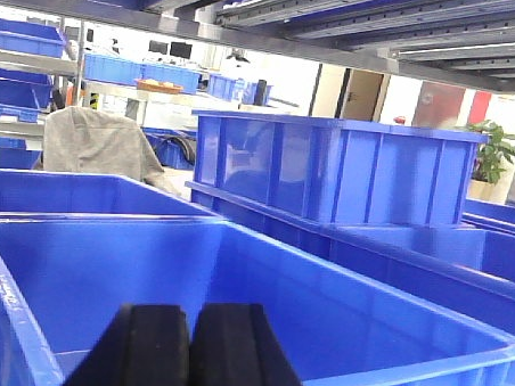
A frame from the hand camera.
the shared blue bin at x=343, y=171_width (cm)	15.7
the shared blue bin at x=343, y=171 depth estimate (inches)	33.2
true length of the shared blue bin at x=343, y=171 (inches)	18.9
